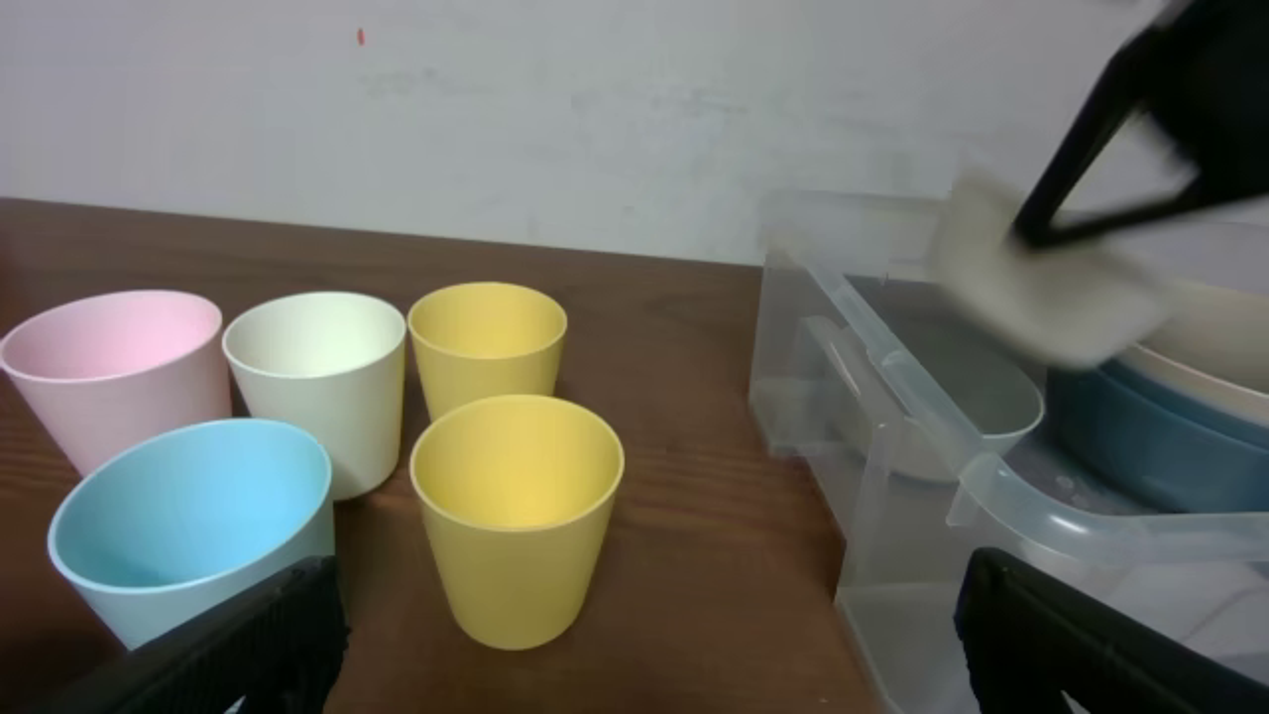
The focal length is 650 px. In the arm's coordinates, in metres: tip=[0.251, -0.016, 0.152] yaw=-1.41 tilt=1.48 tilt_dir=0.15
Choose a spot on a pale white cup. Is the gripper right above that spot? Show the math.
Pale white cup: pixel (314, 344)
Spot straight below the gripper: below the picture
Gap right in the picture ≈ -0.153 m
Gap up in the picture ≈ 0.215 m
Picture right, in the arm's axes = (cos(yaw), sin(yaw)) = (cos(-1.41), sin(-1.41)) = (0.160, -0.987)
Picture up, in the arm's axes = (-sin(yaw), cos(yaw)) = (0.987, 0.160)
Move = gap right · picture right + gap up · picture up = -0.153 · (0.160, -0.987) + 0.215 · (0.987, 0.160) = (0.188, 0.185) m
Target = tip + move = (0.251, -0.016) + (0.188, 0.185) = (0.439, 0.169) m
Length of the move = √(0.188² + 0.185²) = 0.264 m
Lined up (within 0.02 m)? 0.264 ≥ 0.02, so no
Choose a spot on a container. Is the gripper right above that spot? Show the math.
Container: pixel (1174, 568)
Spot straight below the gripper: below the picture
Gap right in the picture ≈ 0.147 m
Gap up in the picture ≈ 0.051 m
Picture right, in the arm's axes = (cos(yaw), sin(yaw)) = (cos(-1.41), sin(-1.41)) = (0.160, -0.987)
Picture up, in the arm's axes = (-sin(yaw), cos(yaw)) = (0.987, 0.160)
Move = gap right · picture right + gap up · picture up = 0.147 · (0.160, -0.987) + 0.051 · (0.987, 0.160) = (0.074, -0.137) m
Target = tip + move = (0.251, -0.016) + (0.074, -0.137) = (0.325, -0.153) m
Length of the move = √(0.074² + (-0.137)²) = 0.156 m
Lined up (within 0.02 m)? 0.156 ≥ 0.02, so no
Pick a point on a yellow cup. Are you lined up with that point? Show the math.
Yellow cup: pixel (518, 459)
Spot straight below the gripper: below the picture
Gap right in the picture ≈ -0.037 m
Gap up in the picture ≈ 0.146 m
Picture right, in the arm's axes = (cos(yaw), sin(yaw)) = (cos(-1.41), sin(-1.41)) = (0.160, -0.987)
Picture up, in the arm's axes = (-sin(yaw), cos(yaw)) = (0.987, 0.160)
Move = gap right · picture right + gap up · picture up = -0.037 · (0.160, -0.987) + 0.146 · (0.987, 0.160) = (0.138, 0.060) m
Target = tip + move = (0.251, -0.016) + (0.138, 0.060) = (0.389, 0.044) m
Length of the move = √(0.138² + 0.060²) = 0.150 m
Lined up (within 0.02 m)? 0.150 ≥ 0.02, so no
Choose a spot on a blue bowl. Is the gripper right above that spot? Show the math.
Blue bowl: pixel (1160, 447)
Spot straight below the gripper: below the picture
Gap right in the picture ≈ 0.294 m
Gap up in the picture ≈ 0.203 m
Picture right, in the arm's axes = (cos(yaw), sin(yaw)) = (cos(-1.41), sin(-1.41)) = (0.160, -0.987)
Picture up, in the arm's axes = (-sin(yaw), cos(yaw)) = (0.987, 0.160)
Move = gap right · picture right + gap up · picture up = 0.294 · (0.160, -0.987) + 0.203 · (0.987, 0.160) = (0.247, -0.258) m
Target = tip + move = (0.251, -0.016) + (0.247, -0.258) = (0.498, -0.274) m
Length of the move = √(0.247² + (-0.258)²) = 0.357 m
Lined up (within 0.02 m)? 0.357 ≥ 0.02, so no
